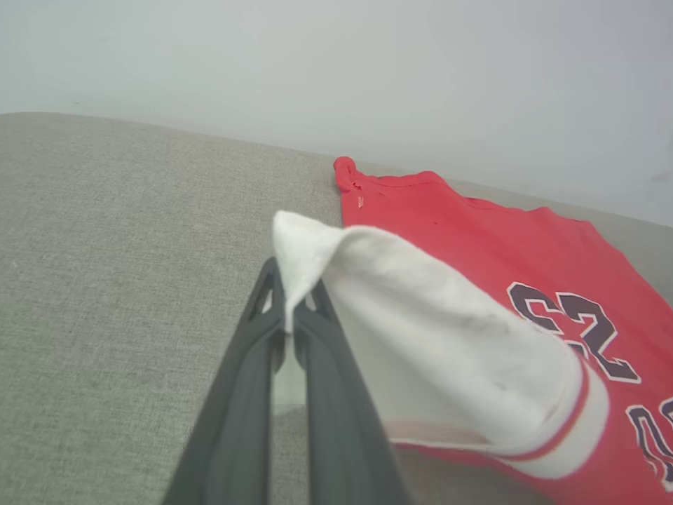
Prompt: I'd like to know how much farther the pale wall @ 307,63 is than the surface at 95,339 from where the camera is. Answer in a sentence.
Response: The depth offset of the pale wall @ 307,63 relative to the surface at 95,339 is 33.8 cm.

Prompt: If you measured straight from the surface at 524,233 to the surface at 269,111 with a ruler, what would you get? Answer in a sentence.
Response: In the real scene, the surface at 524,233 and the surface at 269,111 are separated by 42.8 cm, point to point.

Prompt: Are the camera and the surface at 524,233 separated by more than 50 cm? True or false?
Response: false

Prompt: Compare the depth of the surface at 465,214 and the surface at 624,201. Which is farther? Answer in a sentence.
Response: Out of the surface at 465,214 and the surface at 624,201, the one further from the camera is the surface at 624,201.

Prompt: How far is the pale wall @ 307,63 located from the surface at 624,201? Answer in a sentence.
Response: The pale wall @ 307,63 and the surface at 624,201 sit about 71.7 cm from each other.

